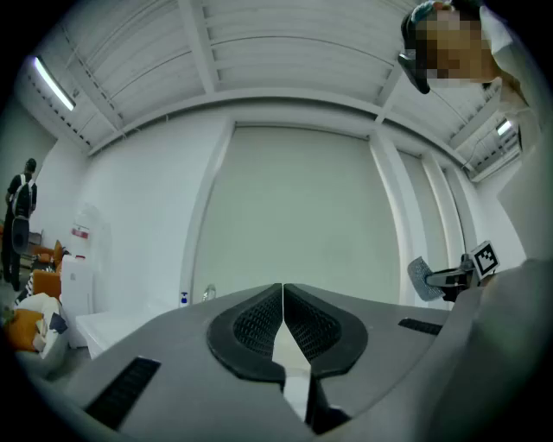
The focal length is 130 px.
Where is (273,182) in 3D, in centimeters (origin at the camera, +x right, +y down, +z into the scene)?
(-4.1, -29.1, 97.8)

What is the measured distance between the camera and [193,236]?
77.2cm

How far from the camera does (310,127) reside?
118.5 centimetres

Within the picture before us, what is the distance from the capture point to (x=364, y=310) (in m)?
0.06

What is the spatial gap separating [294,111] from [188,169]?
3.667ft

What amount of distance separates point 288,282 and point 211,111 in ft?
5.91

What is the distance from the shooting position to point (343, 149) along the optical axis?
1122mm

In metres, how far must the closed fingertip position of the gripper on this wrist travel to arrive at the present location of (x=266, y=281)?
0.73

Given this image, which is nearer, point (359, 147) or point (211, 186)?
point (211, 186)

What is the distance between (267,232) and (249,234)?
121 millimetres

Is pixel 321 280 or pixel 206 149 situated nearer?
pixel 321 280

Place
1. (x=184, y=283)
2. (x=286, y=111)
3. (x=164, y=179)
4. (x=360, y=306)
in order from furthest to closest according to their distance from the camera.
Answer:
(x=286, y=111) → (x=164, y=179) → (x=184, y=283) → (x=360, y=306)

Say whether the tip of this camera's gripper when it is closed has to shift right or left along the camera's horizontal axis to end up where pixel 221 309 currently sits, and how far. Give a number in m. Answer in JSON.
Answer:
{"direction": "left", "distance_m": 0.041}

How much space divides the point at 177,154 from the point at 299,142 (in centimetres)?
111.5

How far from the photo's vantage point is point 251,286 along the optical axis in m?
0.74

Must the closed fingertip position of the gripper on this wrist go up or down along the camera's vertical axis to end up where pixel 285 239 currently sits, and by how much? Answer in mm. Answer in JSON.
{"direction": "down", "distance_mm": 73}

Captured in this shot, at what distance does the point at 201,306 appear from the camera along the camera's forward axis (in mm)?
64

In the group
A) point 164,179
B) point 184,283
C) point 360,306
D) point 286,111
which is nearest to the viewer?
point 360,306

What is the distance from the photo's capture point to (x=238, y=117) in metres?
1.15

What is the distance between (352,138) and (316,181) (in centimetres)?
81.2

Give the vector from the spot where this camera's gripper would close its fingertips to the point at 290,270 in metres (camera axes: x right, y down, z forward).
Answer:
(0.067, 0.262, 0.672)

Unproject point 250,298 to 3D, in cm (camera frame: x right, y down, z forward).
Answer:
(-1.9, 5.3, 8.0)

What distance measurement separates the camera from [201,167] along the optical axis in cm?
84.5

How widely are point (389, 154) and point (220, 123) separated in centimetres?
163.6

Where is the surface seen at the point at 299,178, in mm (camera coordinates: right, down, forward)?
(163, -333, 996)

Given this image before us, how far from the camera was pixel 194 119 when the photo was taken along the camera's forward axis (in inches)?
41.73

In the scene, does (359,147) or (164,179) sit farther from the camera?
(359,147)
